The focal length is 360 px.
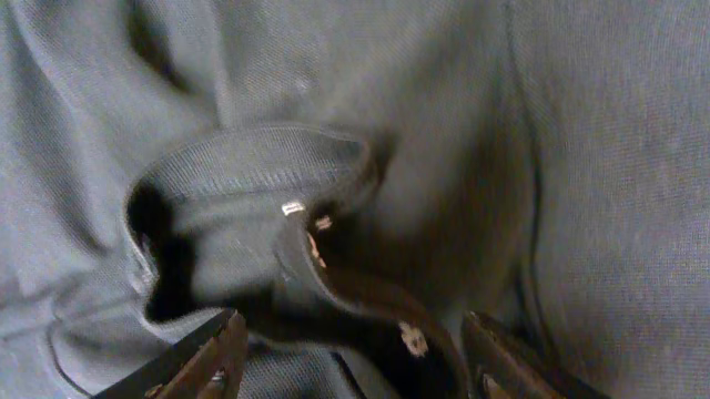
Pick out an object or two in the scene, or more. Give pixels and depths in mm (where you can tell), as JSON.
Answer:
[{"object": "ribbed collar", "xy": [255, 155], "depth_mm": 126}, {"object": "buttoned placket", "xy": [413, 338]}]

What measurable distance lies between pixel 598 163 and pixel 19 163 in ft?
0.739

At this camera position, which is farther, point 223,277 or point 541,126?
point 223,277

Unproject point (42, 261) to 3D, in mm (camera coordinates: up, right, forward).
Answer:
(-28, -139, 160)

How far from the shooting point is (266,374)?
118 mm

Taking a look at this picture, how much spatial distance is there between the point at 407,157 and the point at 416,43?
3.7cm

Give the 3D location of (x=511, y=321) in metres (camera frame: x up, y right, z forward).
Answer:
(-0.042, 0.054, 0.122)

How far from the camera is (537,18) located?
108mm

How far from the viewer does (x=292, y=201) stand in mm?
125

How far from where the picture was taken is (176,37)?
132 millimetres

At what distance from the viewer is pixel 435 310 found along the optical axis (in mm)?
124

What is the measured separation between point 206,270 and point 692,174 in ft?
0.535

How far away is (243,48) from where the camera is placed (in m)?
0.128

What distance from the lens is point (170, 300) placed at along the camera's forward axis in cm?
13.1

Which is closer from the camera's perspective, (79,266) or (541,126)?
(541,126)

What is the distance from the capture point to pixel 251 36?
0.415 feet

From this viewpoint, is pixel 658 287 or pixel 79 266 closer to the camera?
pixel 658 287

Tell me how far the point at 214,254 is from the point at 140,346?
50 mm
